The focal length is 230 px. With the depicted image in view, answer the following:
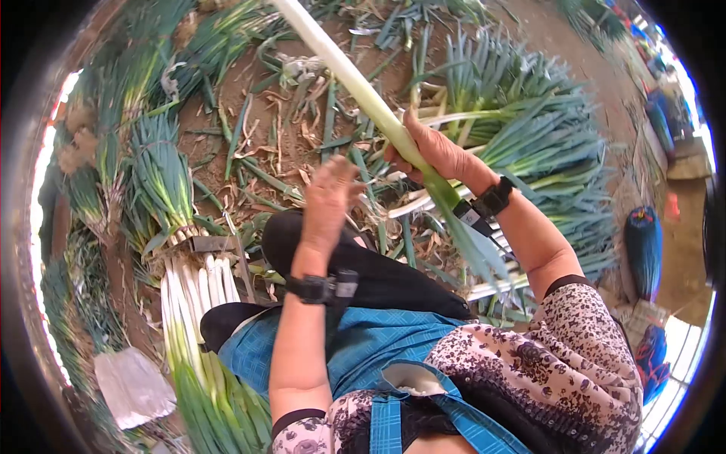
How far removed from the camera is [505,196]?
0.280 metres

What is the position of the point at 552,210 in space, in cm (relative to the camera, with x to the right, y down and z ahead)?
(72.4, -8.7, 69.8)

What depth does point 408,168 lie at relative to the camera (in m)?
0.329

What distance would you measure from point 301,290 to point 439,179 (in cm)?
25.7

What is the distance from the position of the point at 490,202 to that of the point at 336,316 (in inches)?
10.84

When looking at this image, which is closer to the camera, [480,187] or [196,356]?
[480,187]

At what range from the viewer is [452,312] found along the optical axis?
373 millimetres

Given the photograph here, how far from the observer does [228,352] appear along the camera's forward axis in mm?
345

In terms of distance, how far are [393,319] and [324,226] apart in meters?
0.165

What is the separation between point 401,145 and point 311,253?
19.2 centimetres

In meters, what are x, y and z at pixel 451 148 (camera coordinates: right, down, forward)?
(0.116, -0.117, 0.292)

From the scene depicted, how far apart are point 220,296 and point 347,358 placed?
440 millimetres

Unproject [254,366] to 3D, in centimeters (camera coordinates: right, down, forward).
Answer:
(-21.2, 25.1, 34.7)

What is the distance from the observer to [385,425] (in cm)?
15.9

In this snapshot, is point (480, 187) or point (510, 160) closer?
point (480, 187)

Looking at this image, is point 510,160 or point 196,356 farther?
point 510,160

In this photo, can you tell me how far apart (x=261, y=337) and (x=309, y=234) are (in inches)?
9.84

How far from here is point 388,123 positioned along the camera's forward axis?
0.290m

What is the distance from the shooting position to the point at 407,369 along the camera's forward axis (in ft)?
0.800

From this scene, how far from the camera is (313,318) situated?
0.286 metres

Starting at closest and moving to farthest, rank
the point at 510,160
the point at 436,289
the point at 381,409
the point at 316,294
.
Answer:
the point at 381,409 → the point at 316,294 → the point at 436,289 → the point at 510,160

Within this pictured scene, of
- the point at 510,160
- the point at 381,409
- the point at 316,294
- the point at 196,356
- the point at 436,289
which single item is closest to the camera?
the point at 381,409

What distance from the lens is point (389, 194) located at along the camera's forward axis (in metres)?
0.798
